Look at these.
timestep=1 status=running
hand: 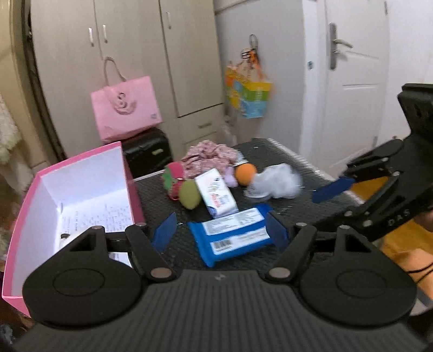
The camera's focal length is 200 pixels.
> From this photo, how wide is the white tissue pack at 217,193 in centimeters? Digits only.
4.6
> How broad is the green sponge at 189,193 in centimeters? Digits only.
3.7
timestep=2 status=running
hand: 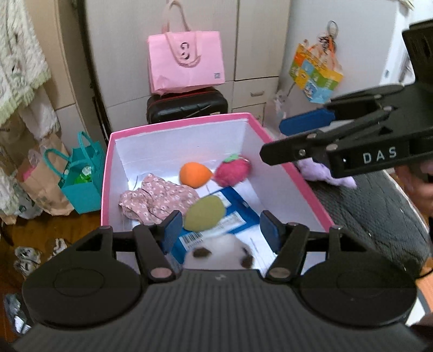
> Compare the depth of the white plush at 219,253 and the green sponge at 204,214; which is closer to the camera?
white plush
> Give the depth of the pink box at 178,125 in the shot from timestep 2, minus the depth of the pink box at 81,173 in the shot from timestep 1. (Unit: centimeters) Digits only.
-6.9
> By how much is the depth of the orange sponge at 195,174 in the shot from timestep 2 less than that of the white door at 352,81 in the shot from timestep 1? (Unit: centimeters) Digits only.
52.4
